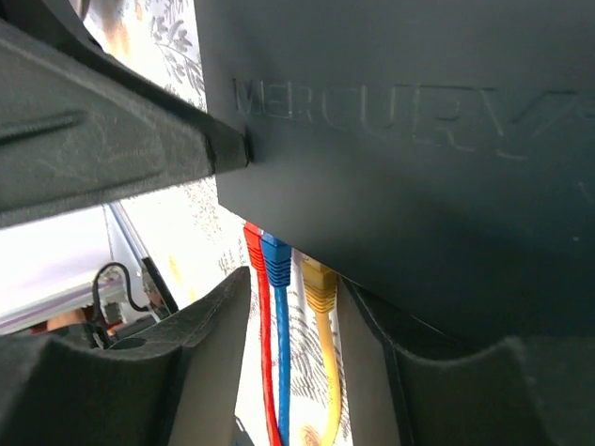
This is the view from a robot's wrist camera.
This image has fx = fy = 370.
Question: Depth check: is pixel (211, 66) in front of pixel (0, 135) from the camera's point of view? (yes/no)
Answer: no

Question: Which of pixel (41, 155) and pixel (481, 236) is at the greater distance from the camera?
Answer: pixel (41, 155)

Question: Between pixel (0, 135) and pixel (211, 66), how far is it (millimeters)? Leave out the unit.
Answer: 73

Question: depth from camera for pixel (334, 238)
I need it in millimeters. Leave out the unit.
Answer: 110

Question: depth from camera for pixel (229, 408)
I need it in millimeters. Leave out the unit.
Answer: 96

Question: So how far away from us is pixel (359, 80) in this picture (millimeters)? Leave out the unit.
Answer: 87

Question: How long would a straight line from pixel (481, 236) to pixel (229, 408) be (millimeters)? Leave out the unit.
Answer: 75

